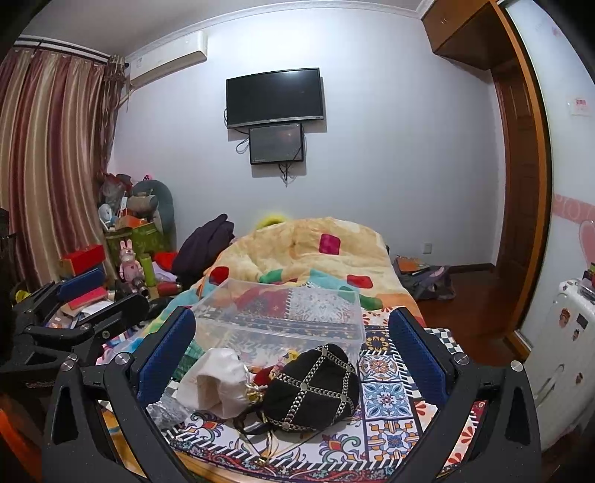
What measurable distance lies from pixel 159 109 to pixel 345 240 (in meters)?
2.02

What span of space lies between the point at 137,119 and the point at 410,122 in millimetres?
2477

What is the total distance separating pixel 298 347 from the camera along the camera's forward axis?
0.28m

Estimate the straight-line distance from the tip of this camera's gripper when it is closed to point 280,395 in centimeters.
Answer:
13.2

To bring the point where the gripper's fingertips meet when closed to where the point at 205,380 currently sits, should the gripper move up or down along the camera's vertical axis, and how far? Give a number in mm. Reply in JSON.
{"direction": "down", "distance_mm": 101}

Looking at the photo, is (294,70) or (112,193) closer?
(294,70)

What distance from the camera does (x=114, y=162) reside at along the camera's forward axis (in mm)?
1780

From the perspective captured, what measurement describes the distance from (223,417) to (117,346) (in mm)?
549

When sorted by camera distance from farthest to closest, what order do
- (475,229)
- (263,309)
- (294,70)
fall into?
(475,229), (294,70), (263,309)

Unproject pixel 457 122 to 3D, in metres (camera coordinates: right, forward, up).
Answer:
(1.418, 1.352, 1.058)

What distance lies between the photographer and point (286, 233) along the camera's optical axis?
0.97 meters

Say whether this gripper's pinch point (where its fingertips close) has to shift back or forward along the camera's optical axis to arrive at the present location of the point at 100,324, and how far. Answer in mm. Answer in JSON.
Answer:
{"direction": "back", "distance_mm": 40}

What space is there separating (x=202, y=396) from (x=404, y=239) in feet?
6.10

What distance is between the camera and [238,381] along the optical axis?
20.3 centimetres

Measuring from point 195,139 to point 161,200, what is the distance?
1.944ft

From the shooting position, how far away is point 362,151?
156.5 cm

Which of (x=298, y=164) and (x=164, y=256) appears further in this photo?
(x=298, y=164)

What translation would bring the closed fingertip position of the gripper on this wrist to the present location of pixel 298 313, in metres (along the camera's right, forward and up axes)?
(0.015, 0.356, -0.109)

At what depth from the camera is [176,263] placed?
0.99m

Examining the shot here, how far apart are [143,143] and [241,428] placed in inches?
92.51

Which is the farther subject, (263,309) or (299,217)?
(299,217)

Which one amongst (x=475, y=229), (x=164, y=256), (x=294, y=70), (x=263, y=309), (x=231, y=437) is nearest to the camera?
(x=231, y=437)

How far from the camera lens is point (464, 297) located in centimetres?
138.3

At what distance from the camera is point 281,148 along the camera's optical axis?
1.56 meters

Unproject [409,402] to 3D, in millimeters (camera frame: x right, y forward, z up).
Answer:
(156, 221, -205)

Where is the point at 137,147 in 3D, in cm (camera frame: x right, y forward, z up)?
(-148.8, 171.5, 96.6)

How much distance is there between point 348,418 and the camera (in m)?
0.21
